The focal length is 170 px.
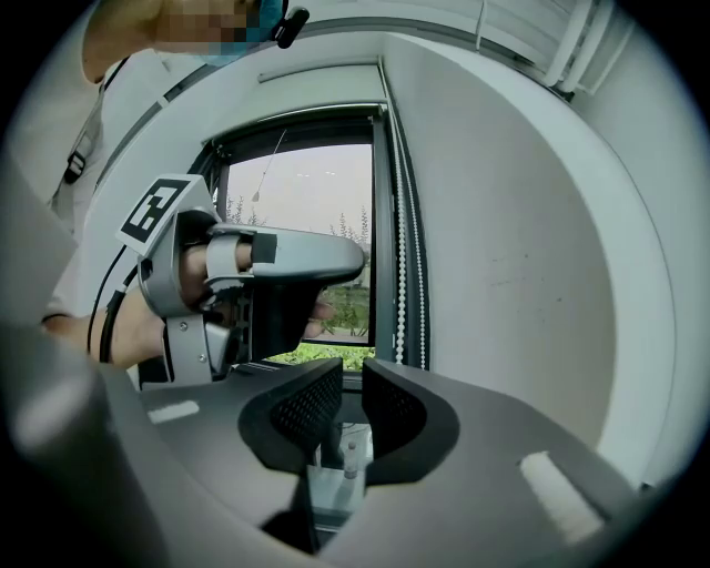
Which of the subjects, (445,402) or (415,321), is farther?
(415,321)

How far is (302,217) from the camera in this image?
570 millimetres

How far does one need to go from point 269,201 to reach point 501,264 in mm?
711

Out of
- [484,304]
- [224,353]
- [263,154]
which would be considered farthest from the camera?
[263,154]

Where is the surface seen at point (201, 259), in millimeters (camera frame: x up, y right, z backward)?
(15, -98, -83)

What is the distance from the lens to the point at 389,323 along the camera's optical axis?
281 mm

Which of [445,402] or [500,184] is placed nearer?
[445,402]

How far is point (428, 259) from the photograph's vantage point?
0.257 metres

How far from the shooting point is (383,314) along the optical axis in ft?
0.940

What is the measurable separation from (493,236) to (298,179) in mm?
645

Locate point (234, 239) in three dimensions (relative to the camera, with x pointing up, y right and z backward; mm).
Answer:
(26, -74, -88)

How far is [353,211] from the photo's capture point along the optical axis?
0.550m

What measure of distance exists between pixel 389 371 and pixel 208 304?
0.412ft

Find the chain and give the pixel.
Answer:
[403, 279]

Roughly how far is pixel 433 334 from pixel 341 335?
1.434 feet

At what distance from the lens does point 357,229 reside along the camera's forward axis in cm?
55.7

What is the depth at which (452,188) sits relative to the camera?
169mm

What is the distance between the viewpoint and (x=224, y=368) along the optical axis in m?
0.087
